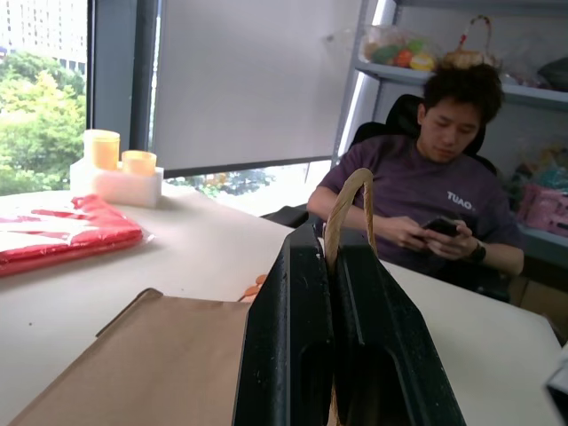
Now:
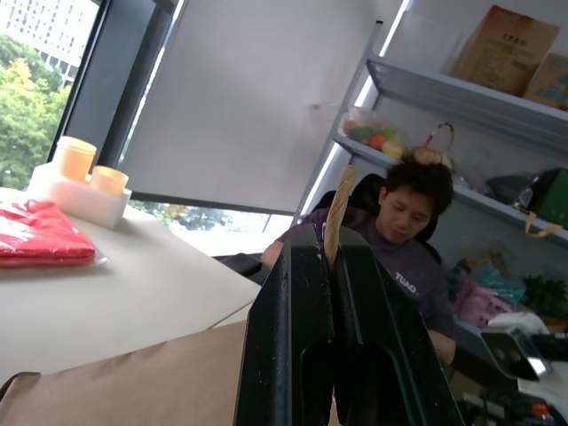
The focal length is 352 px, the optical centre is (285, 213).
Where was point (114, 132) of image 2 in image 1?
[136, 116]
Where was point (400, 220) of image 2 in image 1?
[446, 137]
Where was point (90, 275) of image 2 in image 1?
[142, 253]
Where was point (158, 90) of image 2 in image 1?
[166, 64]
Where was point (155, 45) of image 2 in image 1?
[151, 16]
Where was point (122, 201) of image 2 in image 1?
[156, 180]
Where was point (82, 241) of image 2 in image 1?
[127, 224]
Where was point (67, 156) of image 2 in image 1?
[95, 148]
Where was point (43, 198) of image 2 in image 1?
[86, 193]
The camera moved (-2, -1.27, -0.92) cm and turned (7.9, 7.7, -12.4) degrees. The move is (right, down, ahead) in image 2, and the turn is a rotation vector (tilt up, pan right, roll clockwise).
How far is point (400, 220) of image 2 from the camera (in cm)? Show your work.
In image 1: (446, 137)
Lens distortion: small
Without the rotation = (446, 137) rotated by (-7.9, -7.7, 12.4) degrees = (397, 218)
Shift in x = 397 − 400 = -3 px, too small to triangulate
Depth by eye ≈ 109.2 cm
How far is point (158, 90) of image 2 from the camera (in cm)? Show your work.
In image 1: (166, 64)
Lens distortion: small
Without the rotation = (166, 64) rotated by (-7.9, -7.7, 12.4) degrees = (149, 86)
Shift in x = 149 − 158 = -9 px, too small to triangulate
Depth by eye ≈ 93.5 cm
